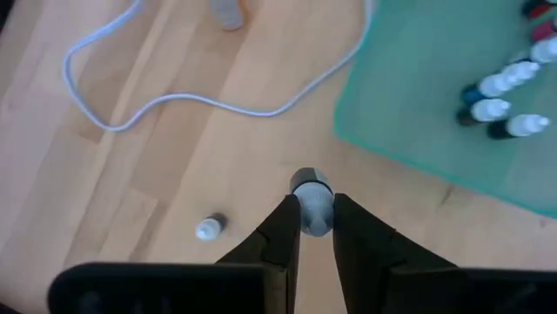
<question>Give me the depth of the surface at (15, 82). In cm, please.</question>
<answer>Around 27.9 cm</answer>
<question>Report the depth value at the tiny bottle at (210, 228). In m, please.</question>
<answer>Around 0.245 m</answer>
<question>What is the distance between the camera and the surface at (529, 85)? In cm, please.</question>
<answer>Around 26.4 cm</answer>
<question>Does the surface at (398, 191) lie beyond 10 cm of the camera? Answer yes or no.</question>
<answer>Yes</answer>
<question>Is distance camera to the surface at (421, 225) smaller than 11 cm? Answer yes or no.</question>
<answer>No</answer>
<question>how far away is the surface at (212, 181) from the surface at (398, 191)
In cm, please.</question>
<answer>Around 17.7 cm</answer>
